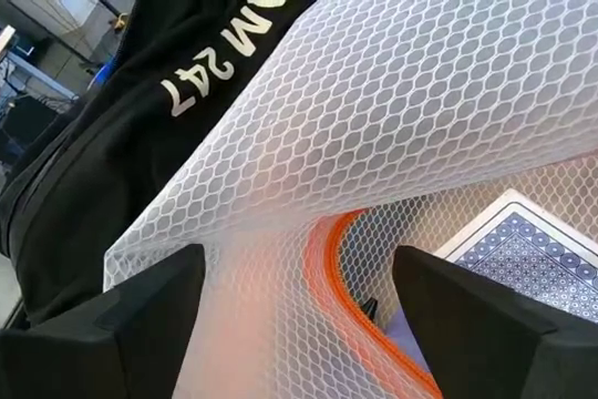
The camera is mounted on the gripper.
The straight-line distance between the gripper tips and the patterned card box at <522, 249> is 5 inches.
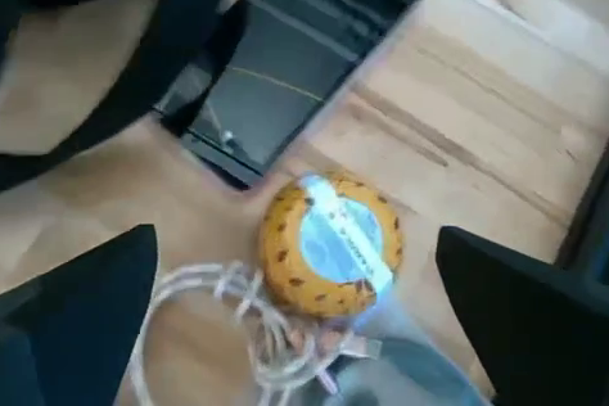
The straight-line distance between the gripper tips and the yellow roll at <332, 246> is 2 inches.
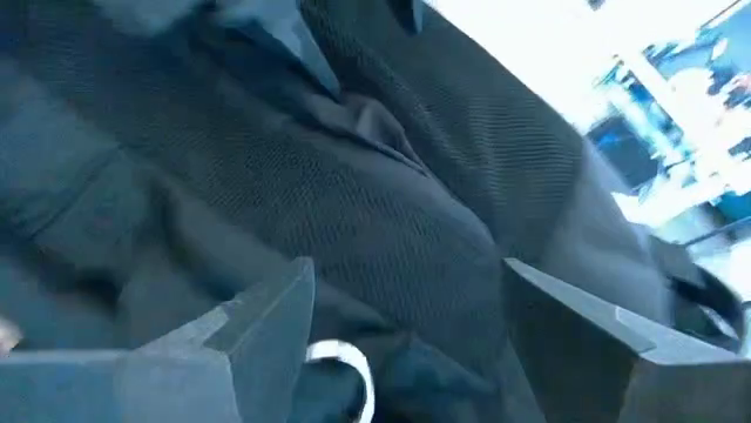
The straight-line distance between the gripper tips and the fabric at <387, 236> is 3 inches.
